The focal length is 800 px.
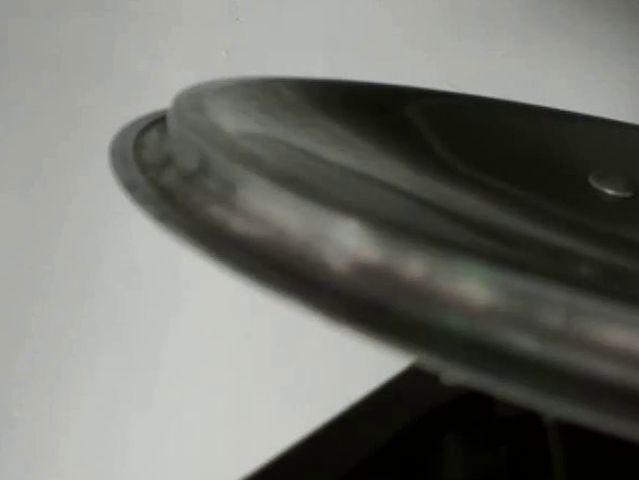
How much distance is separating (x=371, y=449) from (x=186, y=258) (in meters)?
0.39

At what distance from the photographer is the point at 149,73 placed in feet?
1.54

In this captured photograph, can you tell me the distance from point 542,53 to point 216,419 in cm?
32.2

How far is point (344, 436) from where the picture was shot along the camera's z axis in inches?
4.28

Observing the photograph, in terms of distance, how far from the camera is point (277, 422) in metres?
0.50

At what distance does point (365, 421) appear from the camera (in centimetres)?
11.2

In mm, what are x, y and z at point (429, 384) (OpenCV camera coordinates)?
(17, 22, 120)

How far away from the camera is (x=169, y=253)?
18.78 inches

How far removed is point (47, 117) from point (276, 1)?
0.474 feet

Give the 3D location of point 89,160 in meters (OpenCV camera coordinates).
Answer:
(-0.123, -0.044, 0.462)

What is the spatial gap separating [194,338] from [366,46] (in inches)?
8.12

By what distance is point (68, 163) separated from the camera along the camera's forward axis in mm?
460

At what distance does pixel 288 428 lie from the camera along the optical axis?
0.50 meters

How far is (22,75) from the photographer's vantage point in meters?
0.45

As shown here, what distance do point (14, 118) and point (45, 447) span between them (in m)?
0.18

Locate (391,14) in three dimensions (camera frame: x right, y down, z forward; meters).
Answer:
(0.046, -0.143, 0.507)

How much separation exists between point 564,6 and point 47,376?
15.87 inches

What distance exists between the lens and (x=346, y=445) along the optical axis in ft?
0.35
